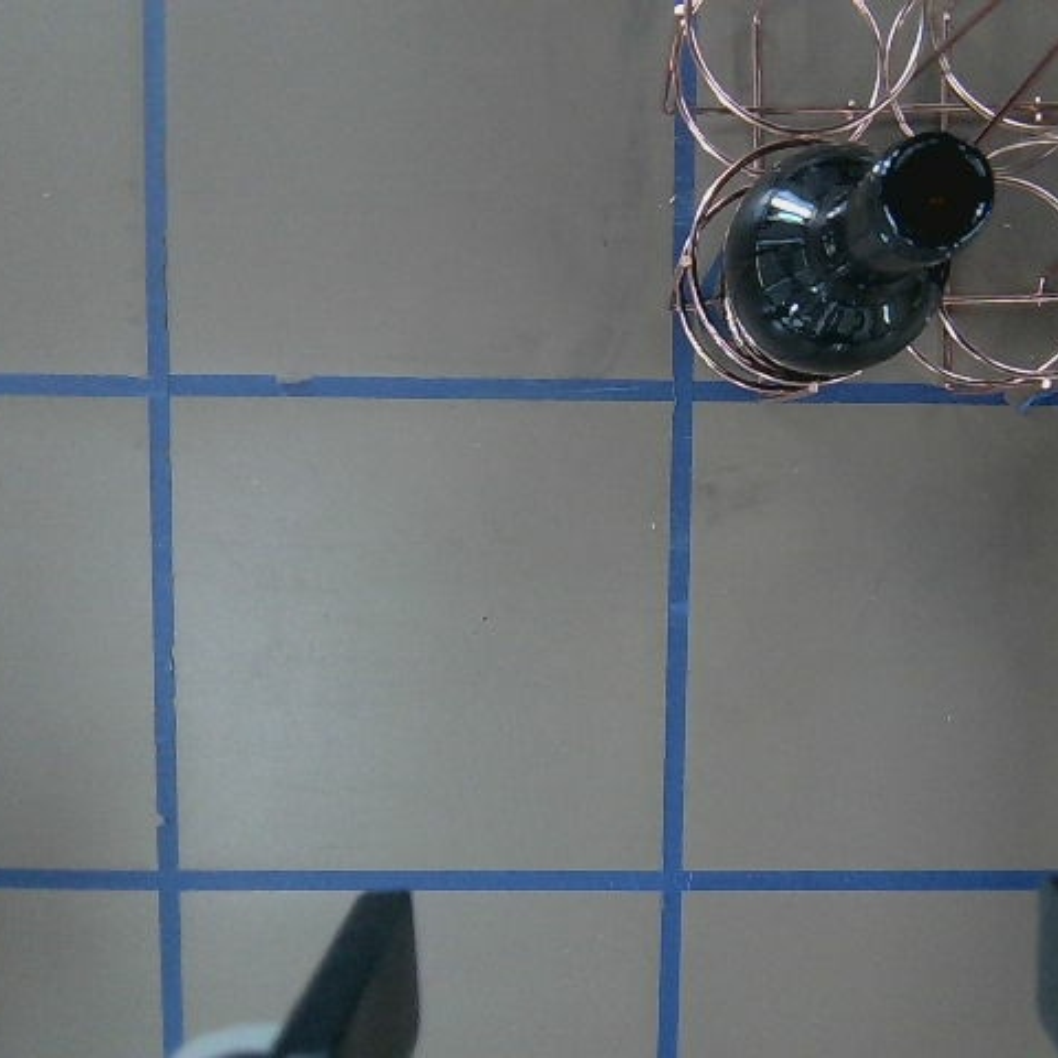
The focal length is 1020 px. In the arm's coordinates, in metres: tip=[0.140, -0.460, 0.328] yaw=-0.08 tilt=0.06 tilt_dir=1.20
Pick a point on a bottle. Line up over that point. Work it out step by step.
Bottle: pixel (876, 208)
Spot straight below the gripper: (660, 629)
Gap right in the image ~ 0.043 m
Gap up in the image ~ 0.128 m
Image right, in the arm's axes = (cos(yaw), sin(yaw)) = (cos(-0.08), sin(-0.08)) = (0.997, -0.080)
Image up, in the arm's axes = (-sin(yaw), cos(yaw)) = (0.080, 0.997)
Move = gap right * image right + gap up * image up = 0.043 * (0.997, -0.080) + 0.128 * (0.080, 0.997) = (0.053, 0.124) m
Target = tip + move = (0.140, -0.460) + (0.053, 0.124) = (0.193, -0.336) m
Distance to move = sqrt(0.053**2 + 0.124**2) = 0.135 m
Already lined up (within 0.02 m)? 0.135 >= 0.02, so no
